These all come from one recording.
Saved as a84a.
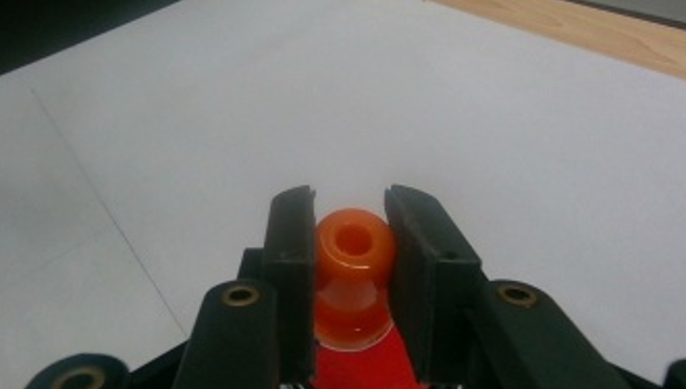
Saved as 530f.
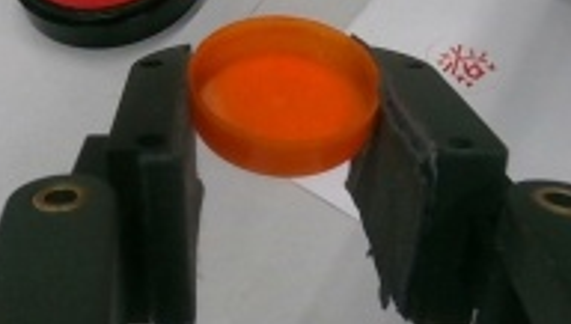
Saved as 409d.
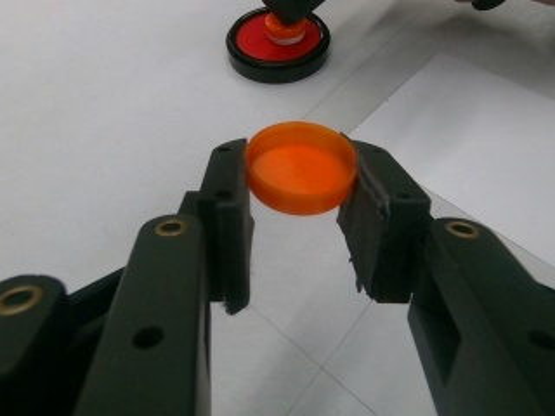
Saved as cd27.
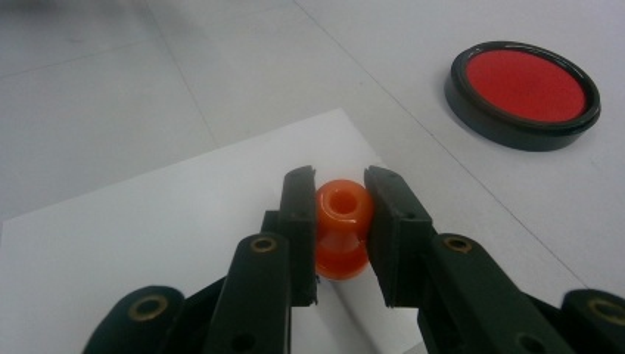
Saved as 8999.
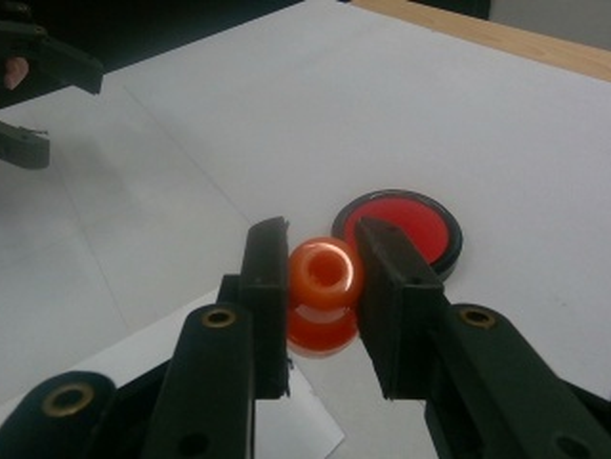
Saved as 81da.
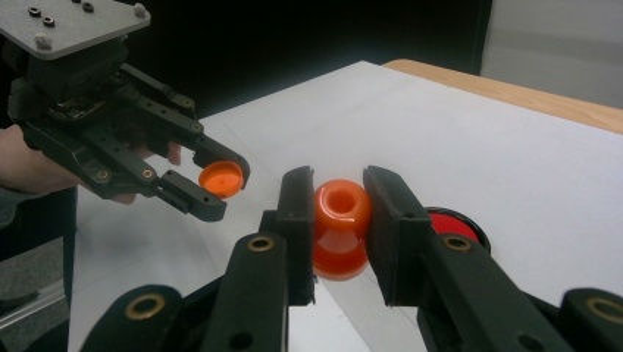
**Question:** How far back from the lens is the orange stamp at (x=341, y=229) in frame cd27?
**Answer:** 8.1 centimetres or so.

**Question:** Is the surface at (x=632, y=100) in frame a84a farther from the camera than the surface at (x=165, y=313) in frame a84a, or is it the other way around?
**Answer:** The surface at (x=632, y=100) in frame a84a, by depth.

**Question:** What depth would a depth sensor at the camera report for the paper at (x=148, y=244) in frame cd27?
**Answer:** It's roughly 11.9 centimetres from the lens.

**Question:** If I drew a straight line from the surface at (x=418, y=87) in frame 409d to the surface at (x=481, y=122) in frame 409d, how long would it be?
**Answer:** Best guess: 4.3 centimetres.

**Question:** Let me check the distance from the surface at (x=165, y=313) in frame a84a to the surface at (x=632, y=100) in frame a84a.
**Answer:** Approximately 27.5 centimetres.

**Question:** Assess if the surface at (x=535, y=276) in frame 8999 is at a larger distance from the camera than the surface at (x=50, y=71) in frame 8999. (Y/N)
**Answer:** N

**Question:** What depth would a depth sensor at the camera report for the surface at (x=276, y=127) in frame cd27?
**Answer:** I'd estimate 15.4 centimetres.

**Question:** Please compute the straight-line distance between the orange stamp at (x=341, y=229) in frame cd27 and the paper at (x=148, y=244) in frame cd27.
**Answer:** Close to 7.9 centimetres.

